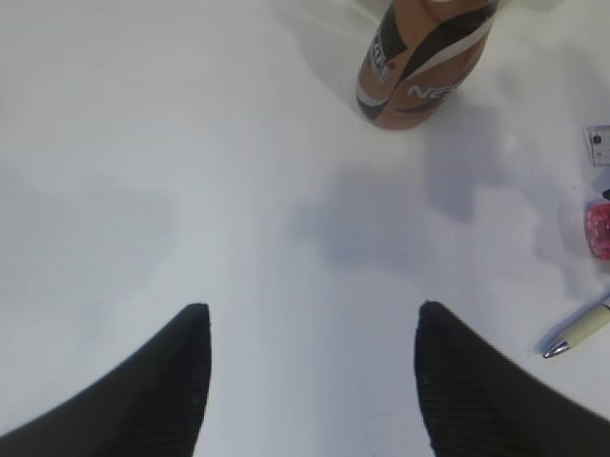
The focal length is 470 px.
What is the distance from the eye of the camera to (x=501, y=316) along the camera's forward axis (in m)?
0.309

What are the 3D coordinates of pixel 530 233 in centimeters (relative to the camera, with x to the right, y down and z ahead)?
(15.4, 1.4, 32.4)

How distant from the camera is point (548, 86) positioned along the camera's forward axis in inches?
13.77

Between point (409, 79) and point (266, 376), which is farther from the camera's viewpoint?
point (266, 376)

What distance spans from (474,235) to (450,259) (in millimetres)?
24

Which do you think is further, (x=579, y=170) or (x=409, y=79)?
(x=579, y=170)

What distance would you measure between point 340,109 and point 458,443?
263mm

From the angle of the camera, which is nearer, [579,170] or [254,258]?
[254,258]

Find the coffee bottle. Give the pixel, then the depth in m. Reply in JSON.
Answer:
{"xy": [420, 67], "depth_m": 0.246}

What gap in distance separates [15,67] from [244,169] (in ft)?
0.532

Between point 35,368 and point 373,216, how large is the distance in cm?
22.3

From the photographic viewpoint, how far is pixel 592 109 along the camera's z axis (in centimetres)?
35.0

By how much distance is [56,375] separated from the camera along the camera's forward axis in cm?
27.3

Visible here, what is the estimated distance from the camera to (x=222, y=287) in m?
0.294

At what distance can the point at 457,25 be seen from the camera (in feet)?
0.723

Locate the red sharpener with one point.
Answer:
[599, 228]

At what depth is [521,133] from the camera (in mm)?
339

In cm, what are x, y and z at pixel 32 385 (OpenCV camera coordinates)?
(-15.6, 9.8, 27.1)

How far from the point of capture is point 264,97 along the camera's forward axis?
323 millimetres
